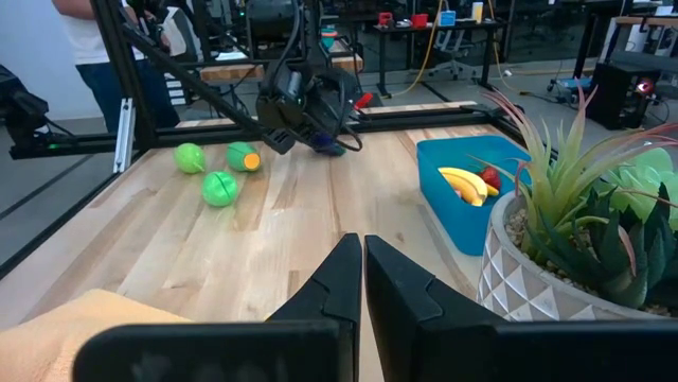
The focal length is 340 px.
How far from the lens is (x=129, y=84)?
66.5cm

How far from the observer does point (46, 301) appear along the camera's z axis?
0.34 metres

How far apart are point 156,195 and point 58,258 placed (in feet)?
0.52

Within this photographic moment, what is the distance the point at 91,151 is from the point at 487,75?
4.34m

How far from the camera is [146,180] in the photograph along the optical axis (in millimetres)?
588

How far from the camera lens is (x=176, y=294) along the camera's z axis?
0.34 m

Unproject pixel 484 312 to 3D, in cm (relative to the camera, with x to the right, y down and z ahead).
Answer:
(2.7, 2.2, 6.3)

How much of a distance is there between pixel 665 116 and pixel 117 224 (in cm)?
384.7

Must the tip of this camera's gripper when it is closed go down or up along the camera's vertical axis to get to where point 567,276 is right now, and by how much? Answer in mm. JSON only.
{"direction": "down", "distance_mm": 27}

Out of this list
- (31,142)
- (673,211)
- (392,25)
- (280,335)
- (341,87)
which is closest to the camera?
(280,335)

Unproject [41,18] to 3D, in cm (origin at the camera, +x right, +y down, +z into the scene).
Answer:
(-266.2, -153.6, 308.7)

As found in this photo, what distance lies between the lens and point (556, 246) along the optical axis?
0.595ft

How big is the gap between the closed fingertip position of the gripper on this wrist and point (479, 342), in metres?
0.07

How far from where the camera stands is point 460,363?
0.147ft

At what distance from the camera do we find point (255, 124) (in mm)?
745

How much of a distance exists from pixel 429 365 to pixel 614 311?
0.14 m

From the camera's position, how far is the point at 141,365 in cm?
3.5

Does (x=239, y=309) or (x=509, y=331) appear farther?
(x=239, y=309)

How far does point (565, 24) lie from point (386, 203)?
4811 millimetres

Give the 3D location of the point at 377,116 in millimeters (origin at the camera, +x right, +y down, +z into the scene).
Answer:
(94, -168, 796)

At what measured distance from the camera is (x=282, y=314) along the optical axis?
0.06m

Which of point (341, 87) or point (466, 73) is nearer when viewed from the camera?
point (341, 87)

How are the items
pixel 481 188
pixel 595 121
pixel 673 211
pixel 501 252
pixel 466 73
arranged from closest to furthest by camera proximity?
pixel 673 211, pixel 501 252, pixel 481 188, pixel 595 121, pixel 466 73

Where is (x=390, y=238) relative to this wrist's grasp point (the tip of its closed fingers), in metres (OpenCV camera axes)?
(0.053, 0.039, 0.300)

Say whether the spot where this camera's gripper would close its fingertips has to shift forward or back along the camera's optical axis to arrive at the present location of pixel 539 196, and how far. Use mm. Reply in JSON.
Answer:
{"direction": "forward", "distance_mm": 77}

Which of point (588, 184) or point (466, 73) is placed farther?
point (466, 73)

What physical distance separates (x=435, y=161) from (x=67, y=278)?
47.7 centimetres
